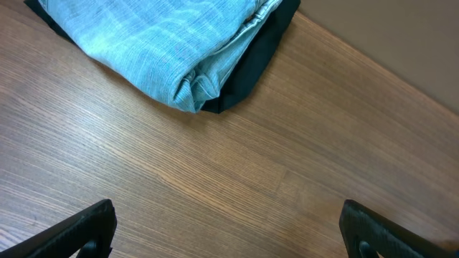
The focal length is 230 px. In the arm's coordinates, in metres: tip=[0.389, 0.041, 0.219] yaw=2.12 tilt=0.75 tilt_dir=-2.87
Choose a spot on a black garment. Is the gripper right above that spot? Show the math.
Black garment: pixel (250, 64)
Spot straight below the gripper: (186, 196)
Offset right in the image ≈ 0.080 m
Offset up in the image ≈ 0.186 m
Image right, in the arm's axes = (cos(yaw), sin(yaw)) = (cos(2.12), sin(2.12)) = (-0.522, 0.853)
Image up, in the arm's axes = (-sin(yaw), cos(yaw)) = (-0.853, -0.522)
Move = offset right × image right + offset up × image up = 0.080 × (-0.522, 0.853) + 0.186 × (-0.853, -0.522) = (-0.200, -0.029) m
New position = tip + move = (0.389, 0.041) + (-0.200, -0.029) = (0.189, 0.012) m
Length of the move = √((-0.200)² + (-0.029)²) = 0.202 m
Lined up (within 0.02 m)? 0.202 ≥ 0.02, so no
